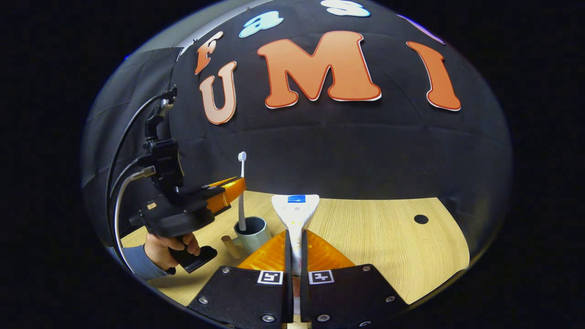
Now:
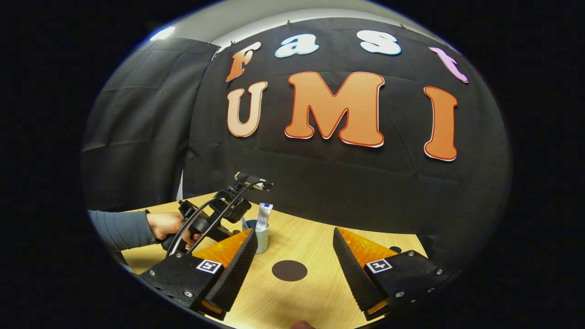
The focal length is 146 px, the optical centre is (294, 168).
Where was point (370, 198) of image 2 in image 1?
[381, 160]
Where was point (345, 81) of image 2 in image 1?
[320, 41]
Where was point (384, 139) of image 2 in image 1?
[381, 90]
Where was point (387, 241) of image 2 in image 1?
[409, 209]
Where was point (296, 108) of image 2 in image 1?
[272, 76]
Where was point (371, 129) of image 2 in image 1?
[363, 81]
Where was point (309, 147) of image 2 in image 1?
[297, 115]
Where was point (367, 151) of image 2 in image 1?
[365, 107]
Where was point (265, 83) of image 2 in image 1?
[233, 62]
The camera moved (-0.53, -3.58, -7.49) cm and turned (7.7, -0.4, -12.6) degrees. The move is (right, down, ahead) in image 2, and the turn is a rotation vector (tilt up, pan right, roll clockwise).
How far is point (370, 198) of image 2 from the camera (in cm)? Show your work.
Match in image 1: (381, 160)
Lens distortion: too large to triangulate
Depth ≈ 46.1 cm
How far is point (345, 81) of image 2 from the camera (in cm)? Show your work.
Match in image 1: (320, 41)
Lens distortion: too large to triangulate
Depth ≈ 39.3 cm
